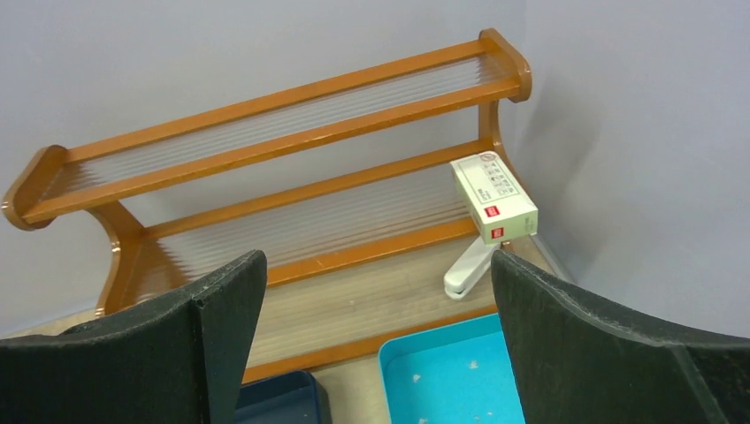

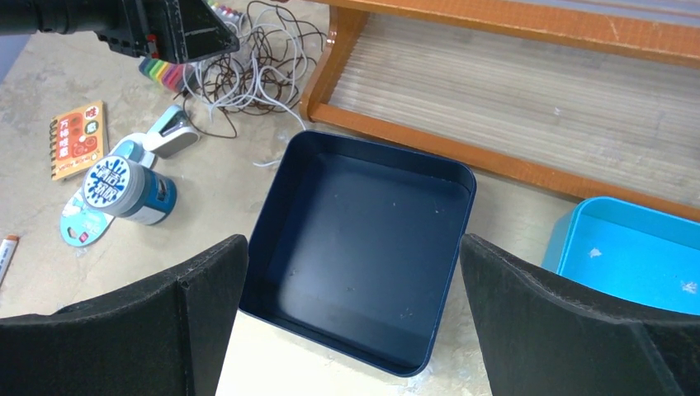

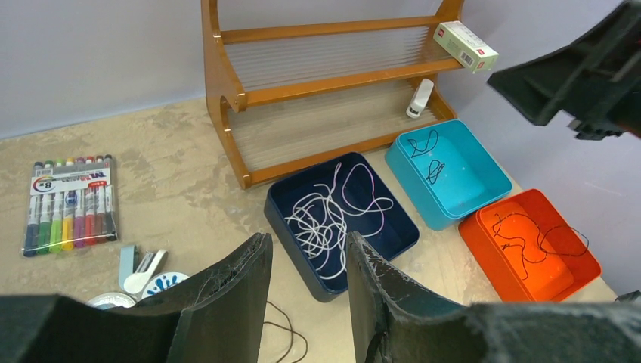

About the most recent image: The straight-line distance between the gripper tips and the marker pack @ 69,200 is 44.9 cm.
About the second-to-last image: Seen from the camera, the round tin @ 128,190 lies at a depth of 37.1 cm.
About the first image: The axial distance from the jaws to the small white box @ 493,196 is 18.0 cm.
